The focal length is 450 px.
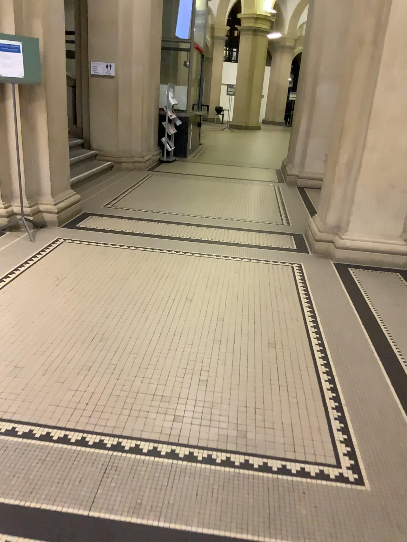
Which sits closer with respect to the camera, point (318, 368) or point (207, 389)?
point (207, 389)

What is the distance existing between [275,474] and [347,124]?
3.40 meters

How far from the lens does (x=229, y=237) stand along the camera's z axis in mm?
4863

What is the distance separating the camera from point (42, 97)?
176 inches

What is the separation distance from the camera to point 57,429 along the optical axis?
2.02 meters

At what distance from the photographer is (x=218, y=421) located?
2150 mm

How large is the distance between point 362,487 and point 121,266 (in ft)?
8.57

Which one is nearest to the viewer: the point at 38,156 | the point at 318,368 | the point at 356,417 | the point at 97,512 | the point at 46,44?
the point at 97,512

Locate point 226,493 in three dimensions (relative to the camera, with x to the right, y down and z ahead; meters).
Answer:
(0.10, 0.90, 1.77)

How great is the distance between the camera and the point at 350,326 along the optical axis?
3.16 m

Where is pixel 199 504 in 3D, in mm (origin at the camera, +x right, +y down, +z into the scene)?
(-13, 915, 1717)

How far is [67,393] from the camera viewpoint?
2.25 m

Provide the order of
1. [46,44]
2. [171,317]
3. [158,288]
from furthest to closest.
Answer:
[46,44] → [158,288] → [171,317]

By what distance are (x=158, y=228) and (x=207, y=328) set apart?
2.19m

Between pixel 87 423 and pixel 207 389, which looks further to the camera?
pixel 207 389

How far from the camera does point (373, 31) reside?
3.87m

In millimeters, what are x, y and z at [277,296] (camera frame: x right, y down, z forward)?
(590, 247, 3533)

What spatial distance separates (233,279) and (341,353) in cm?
124

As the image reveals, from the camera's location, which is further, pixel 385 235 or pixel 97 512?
pixel 385 235

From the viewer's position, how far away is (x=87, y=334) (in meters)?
2.81

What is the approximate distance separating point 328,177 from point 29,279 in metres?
3.05

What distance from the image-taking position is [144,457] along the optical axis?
1899 mm

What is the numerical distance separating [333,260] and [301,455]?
2.76 m
